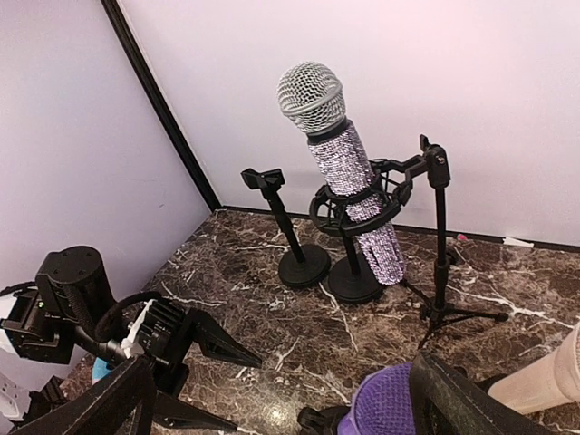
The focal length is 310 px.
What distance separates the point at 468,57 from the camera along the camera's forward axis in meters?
0.356

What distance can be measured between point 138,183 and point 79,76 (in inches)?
13.23

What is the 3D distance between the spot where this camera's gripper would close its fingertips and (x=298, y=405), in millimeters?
388

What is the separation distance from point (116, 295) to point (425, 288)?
755 mm

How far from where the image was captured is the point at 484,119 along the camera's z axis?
0.401 metres

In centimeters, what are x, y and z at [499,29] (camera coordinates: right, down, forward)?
(30.2, -26.2, 30.0)

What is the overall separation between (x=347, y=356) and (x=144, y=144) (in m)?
0.730

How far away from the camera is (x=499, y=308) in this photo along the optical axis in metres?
0.397

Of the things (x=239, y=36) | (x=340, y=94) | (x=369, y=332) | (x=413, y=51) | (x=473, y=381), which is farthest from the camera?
(x=239, y=36)

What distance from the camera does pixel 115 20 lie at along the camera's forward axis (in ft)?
2.074

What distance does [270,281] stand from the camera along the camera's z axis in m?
0.635

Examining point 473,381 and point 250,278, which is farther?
point 250,278

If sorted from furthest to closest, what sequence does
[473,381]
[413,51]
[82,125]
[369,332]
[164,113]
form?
[164,113] > [82,125] > [369,332] > [413,51] > [473,381]

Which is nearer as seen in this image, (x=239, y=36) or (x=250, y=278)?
(x=239, y=36)

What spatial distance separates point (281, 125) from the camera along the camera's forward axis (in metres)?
0.646

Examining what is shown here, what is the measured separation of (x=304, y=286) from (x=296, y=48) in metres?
0.445

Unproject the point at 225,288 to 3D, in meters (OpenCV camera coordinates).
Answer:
(-0.124, 0.154, 0.664)

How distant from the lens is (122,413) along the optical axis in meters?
0.074

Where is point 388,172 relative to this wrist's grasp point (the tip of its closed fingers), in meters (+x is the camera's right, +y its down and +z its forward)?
(0.103, -0.096, 0.194)

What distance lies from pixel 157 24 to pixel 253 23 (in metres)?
0.292

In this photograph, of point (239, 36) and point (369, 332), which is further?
point (239, 36)

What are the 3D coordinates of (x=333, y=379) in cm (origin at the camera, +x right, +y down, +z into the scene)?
(7.9, 24.3, 42.3)

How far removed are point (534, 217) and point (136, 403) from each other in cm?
63.2

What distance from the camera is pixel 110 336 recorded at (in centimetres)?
25.5

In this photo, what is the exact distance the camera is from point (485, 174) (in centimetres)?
45.8

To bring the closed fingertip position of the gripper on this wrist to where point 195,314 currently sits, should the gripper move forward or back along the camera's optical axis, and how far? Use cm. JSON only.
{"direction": "forward", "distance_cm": 19.0}

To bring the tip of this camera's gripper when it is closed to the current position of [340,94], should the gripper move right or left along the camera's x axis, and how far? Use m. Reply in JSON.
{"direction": "right", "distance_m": 0.043}
